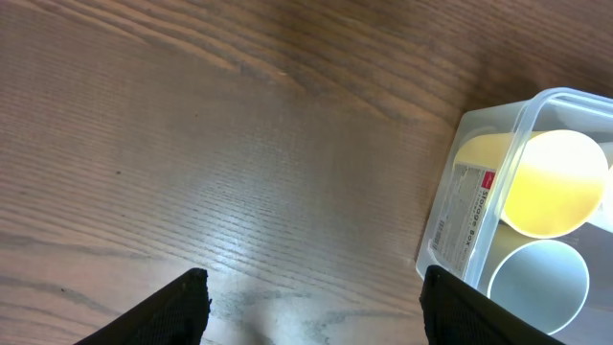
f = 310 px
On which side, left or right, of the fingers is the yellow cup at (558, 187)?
Looks like right.
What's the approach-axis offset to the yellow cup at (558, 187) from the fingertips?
Around 12.9 cm forward.
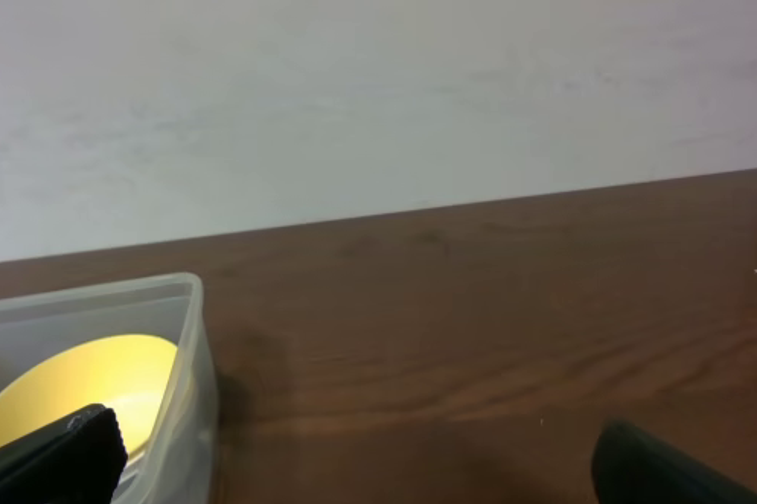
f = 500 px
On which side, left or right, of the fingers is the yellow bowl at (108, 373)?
Looks like left.
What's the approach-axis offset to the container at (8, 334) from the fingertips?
Around 20.4 cm forward.
